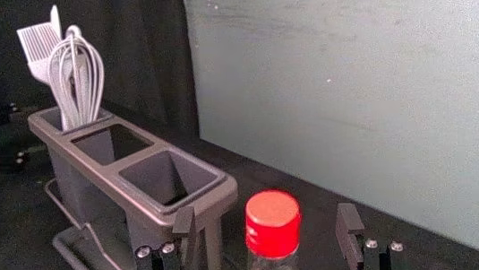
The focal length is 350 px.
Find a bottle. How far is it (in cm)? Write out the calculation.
Position in the image: (271, 211)
Edge pixels: (245, 240), (298, 240)
Size in pixels = 298 - 245 = 53 px
Actual size: about 2.9 cm
Distance from the camera = focal length * actual size / size in pixels = 350 * 2.9 / 53 = 19.2 cm
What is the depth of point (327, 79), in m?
0.776
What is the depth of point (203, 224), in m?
0.210
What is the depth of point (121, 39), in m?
0.950
